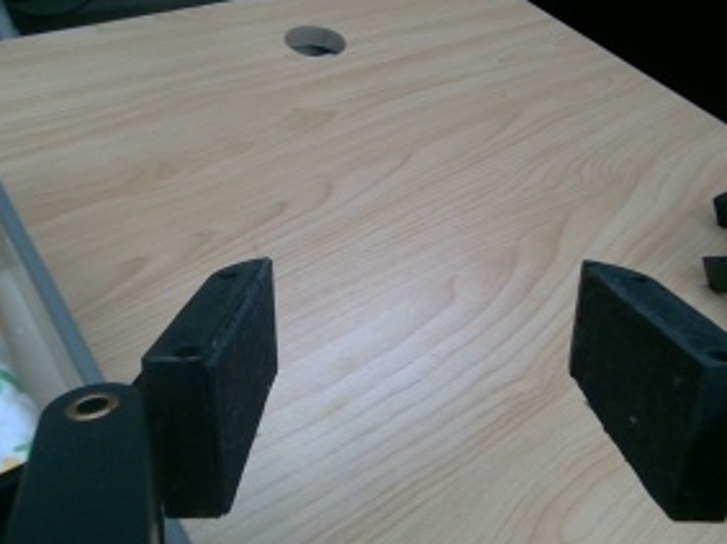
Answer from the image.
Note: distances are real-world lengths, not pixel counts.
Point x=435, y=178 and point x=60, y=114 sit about twenty-four centimetres from each other.
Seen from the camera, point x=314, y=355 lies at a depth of twenty-seven centimetres.
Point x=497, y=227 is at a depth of thirty-four centimetres.
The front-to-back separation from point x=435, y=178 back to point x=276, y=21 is ten centimetres.
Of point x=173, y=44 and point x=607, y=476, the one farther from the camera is point x=173, y=44.
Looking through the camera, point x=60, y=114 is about thirty-five centimetres away.
